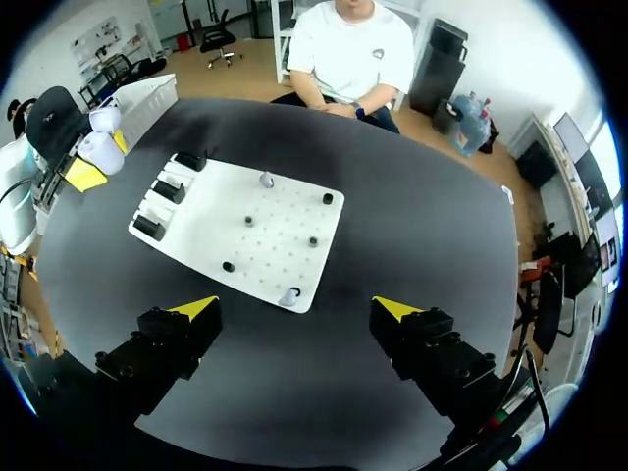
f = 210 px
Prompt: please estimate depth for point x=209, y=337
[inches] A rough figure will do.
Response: 3in

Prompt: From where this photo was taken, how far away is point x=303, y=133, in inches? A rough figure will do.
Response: 13in

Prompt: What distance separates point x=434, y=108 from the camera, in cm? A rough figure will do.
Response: 148cm

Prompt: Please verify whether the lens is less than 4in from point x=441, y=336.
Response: Yes

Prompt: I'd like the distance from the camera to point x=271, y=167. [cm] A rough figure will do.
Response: 29cm

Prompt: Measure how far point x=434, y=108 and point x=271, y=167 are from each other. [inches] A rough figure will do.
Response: 83in

